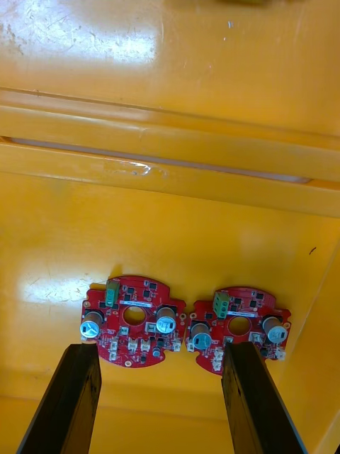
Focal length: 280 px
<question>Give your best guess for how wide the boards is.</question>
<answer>9.0cm.</answer>
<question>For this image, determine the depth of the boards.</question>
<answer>24.8cm.</answer>
